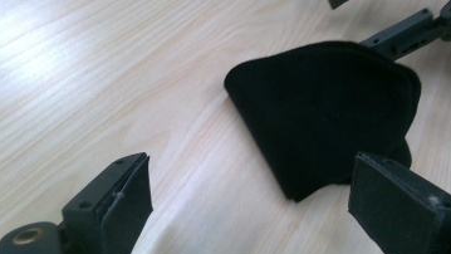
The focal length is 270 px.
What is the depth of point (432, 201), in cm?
6.5
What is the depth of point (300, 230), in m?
0.141
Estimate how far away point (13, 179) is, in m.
0.140
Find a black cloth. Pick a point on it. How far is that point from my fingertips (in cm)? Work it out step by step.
Where the fingertips would meet: at (247, 169), depth ≈ 11.4 cm
Black cloth: at (324, 97), depth ≈ 15.5 cm
Forward = object depth - fingertip depth = 15.5 - 11.4 = 4.1 cm
Right of the fingertips ≈ 4.8 cm
Down from the fingertips ≈ -3.8 cm
Total distance = √(forward² + right² + down²) = √(4.1² + 4.8² + (-3.8)²) = 7.4 cm
